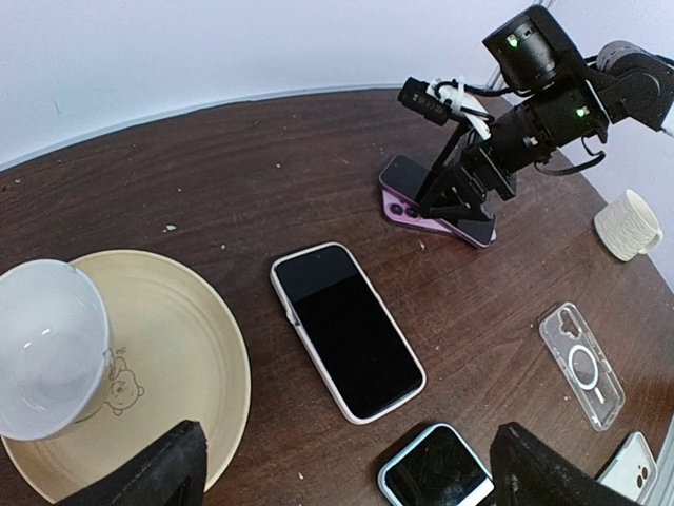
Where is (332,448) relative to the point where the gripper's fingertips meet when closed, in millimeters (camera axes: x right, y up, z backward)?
(-11, -81, -142)

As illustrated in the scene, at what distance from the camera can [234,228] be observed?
0.317 metres

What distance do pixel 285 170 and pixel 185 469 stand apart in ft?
1.107

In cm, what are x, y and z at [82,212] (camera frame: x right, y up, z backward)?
(-25.7, 5.0, -27.8)

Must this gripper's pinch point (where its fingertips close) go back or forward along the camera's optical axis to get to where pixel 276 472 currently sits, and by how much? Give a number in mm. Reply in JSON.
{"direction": "forward", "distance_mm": 122}

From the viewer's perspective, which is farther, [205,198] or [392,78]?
[392,78]

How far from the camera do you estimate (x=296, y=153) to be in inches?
15.60

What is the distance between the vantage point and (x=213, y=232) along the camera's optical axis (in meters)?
0.308

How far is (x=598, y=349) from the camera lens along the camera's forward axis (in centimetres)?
36.1

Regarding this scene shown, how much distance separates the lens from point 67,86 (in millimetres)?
284

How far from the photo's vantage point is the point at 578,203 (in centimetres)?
54.0

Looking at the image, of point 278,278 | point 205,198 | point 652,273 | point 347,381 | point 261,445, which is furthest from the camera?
point 652,273

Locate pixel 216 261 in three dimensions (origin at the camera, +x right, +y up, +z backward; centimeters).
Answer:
(-11.2, 0.2, -29.3)

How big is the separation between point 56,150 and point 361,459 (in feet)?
1.496

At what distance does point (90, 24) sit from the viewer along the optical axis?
9.79 inches

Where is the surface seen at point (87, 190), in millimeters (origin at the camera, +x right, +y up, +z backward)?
(-265, 76, -292)

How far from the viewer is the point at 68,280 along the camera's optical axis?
184 mm

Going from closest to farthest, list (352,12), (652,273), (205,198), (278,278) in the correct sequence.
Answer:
1. (278,278)
2. (205,198)
3. (352,12)
4. (652,273)

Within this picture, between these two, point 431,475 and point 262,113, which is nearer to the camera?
point 431,475

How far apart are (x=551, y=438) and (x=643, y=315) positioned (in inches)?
12.95

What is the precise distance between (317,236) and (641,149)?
2.282ft

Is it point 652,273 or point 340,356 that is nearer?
point 340,356

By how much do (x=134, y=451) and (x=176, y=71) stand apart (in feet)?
1.344

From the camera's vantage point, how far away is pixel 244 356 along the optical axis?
0.228 meters

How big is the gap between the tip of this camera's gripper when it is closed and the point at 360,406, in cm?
16.4

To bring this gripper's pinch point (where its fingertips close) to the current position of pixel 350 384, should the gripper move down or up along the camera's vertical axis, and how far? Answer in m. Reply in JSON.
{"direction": "down", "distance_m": 0.037}

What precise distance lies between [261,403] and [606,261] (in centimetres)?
54.3
